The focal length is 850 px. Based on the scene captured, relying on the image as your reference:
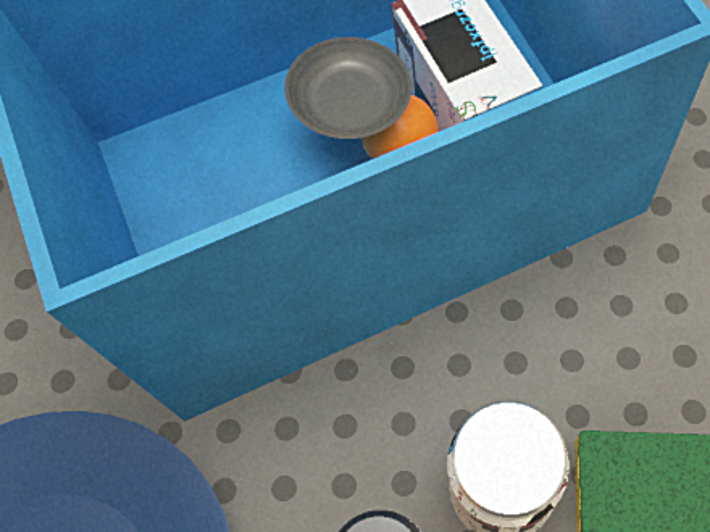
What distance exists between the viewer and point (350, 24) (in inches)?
28.31

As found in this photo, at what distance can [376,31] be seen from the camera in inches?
29.08

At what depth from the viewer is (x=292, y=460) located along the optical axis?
0.605 meters

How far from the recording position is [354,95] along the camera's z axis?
644mm

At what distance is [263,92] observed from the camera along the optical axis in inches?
28.74

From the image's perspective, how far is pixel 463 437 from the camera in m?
0.490

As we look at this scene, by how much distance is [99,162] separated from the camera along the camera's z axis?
69.2 cm
